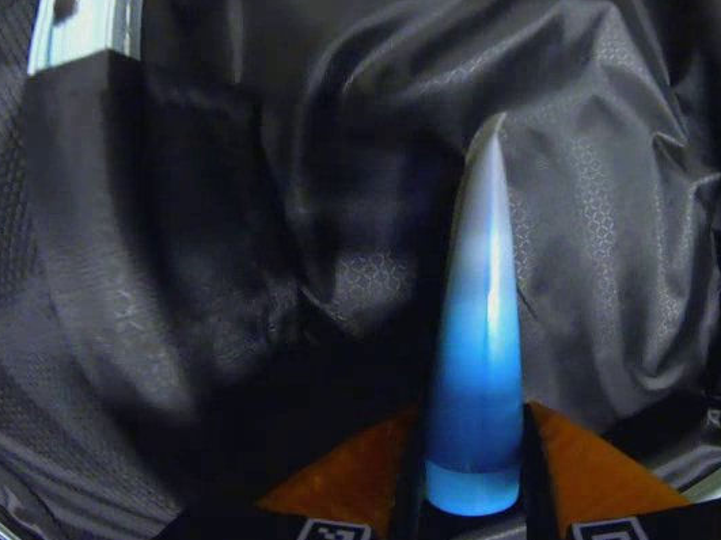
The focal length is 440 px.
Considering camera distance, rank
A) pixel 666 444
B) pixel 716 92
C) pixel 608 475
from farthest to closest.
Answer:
pixel 666 444 > pixel 716 92 > pixel 608 475

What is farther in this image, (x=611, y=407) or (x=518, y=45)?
(x=611, y=407)

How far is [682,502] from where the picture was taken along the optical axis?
6.2cm

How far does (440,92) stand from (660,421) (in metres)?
0.185

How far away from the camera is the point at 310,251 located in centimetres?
14.6

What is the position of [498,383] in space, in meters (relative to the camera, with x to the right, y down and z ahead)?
(0.036, 0.036, 0.109)

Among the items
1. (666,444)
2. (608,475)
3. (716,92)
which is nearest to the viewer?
(608,475)

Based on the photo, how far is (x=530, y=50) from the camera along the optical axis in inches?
5.14

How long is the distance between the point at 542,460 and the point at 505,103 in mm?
132

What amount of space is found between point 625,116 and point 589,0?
0.059m

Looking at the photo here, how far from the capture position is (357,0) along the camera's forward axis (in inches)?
5.18

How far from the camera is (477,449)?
0.111 m

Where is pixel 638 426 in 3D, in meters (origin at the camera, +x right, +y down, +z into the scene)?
(0.117, 0.085, 0.152)

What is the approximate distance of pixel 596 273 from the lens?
14.7 cm

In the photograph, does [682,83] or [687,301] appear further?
[687,301]

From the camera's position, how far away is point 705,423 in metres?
0.134

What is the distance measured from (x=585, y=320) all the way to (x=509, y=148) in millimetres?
82

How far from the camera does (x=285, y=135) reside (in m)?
0.136

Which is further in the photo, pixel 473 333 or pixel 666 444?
pixel 666 444

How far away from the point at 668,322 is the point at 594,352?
0.039 m

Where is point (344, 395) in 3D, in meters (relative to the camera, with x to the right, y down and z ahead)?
(-0.008, 0.049, 0.145)

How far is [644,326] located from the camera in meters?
0.151

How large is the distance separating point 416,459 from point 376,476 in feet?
0.049
